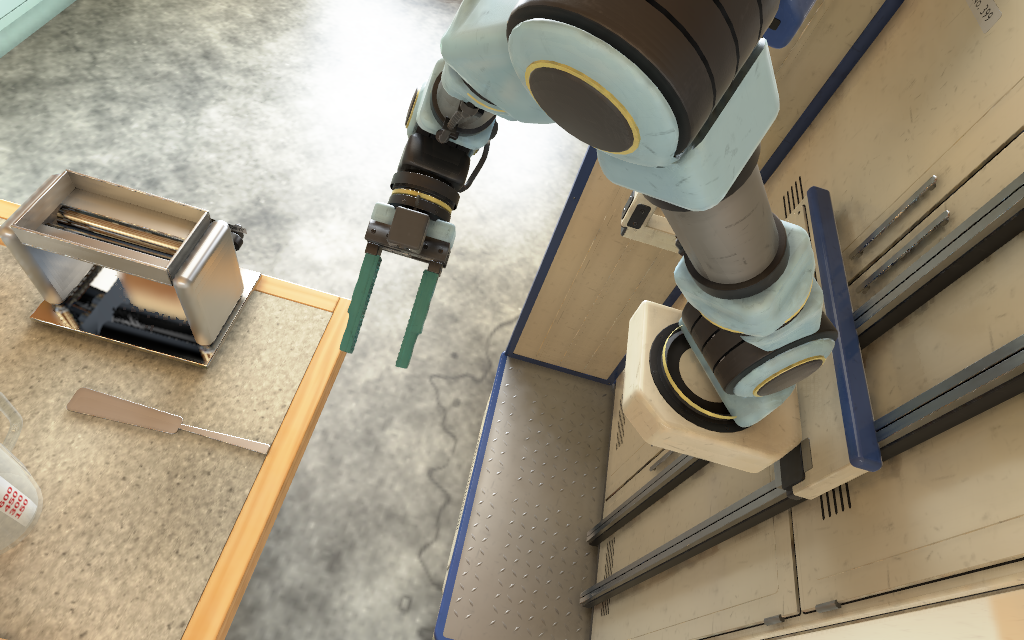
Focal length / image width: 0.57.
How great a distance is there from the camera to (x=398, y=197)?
1.886 feet

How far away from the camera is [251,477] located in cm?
65.4

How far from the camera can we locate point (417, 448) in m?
1.662

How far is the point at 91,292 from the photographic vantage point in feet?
2.377

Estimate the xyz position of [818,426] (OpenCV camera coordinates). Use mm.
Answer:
(334, 116, 648)

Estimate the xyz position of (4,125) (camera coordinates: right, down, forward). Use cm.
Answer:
(-167.8, -64.3, 196.7)

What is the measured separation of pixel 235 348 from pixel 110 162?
168.7cm

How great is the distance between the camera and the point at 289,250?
1939 mm

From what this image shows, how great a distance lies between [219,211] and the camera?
6.443ft

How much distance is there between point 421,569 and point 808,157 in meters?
1.251

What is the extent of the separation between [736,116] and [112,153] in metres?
2.287

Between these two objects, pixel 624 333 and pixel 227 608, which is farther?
pixel 624 333

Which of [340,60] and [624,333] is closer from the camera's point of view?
[624,333]

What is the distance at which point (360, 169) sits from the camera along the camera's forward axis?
221.0 centimetres

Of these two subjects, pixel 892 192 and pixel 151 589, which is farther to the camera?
pixel 892 192

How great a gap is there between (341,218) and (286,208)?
18.4 cm

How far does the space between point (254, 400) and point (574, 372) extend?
1115 millimetres

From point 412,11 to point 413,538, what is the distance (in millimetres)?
2459

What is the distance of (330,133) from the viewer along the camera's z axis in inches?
89.81

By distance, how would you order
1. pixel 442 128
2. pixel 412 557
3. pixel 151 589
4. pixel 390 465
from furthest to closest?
pixel 390 465 > pixel 412 557 > pixel 151 589 > pixel 442 128

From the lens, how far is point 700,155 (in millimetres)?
290

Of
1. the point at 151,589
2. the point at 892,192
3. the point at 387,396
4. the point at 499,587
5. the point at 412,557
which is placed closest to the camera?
the point at 151,589

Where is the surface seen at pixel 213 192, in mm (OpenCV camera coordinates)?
(-1005, -429, 2002)
